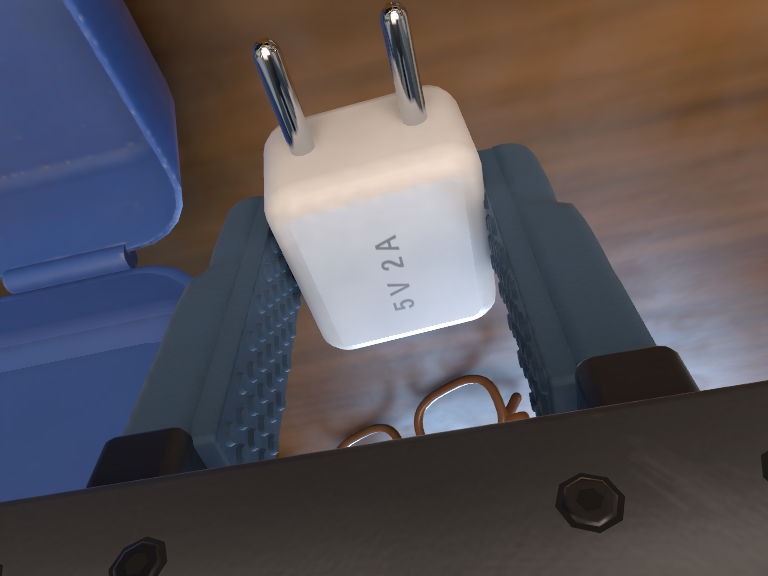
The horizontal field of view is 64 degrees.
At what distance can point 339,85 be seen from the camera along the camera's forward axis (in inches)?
7.74

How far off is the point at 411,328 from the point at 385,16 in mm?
58

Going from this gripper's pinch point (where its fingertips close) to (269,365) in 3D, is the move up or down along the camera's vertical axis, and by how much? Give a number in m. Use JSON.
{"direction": "down", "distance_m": 0.027}

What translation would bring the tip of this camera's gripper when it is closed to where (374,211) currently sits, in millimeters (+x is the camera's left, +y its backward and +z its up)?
(2, 23, -3)

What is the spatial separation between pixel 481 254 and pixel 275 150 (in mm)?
40

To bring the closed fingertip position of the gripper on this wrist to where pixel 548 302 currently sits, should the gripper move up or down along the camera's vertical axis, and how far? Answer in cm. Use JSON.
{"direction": "down", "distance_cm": 1.7}

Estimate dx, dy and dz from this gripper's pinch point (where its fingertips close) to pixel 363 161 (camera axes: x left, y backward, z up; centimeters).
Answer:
(0.3, 2.5, 0.5)

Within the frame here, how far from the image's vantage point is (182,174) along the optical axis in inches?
8.54

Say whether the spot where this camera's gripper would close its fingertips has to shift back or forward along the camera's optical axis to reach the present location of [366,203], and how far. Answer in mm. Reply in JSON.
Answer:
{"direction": "back", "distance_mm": 25}

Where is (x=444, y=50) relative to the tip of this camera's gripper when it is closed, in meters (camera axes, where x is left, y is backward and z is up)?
(-0.019, -0.071, 0.059)

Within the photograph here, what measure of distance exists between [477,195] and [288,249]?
0.032 m

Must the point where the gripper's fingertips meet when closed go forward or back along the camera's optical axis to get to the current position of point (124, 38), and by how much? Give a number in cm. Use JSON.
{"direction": "forward", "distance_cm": 3.8}

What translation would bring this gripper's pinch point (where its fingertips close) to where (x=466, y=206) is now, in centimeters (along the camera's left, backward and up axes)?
(-1.3, 2.1, -0.2)

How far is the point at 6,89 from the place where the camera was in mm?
184

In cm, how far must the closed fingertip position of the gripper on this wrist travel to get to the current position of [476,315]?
2.7

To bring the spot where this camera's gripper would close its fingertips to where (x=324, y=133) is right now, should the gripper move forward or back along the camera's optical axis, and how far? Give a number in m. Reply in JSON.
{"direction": "back", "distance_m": 0.018}

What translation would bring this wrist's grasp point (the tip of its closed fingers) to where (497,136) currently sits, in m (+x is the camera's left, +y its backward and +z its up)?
(-0.040, -0.096, 0.039)

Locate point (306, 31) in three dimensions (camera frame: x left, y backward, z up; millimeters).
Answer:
(23, -183, 77)

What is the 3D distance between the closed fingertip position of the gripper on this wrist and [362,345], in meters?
0.027

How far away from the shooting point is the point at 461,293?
0.115m
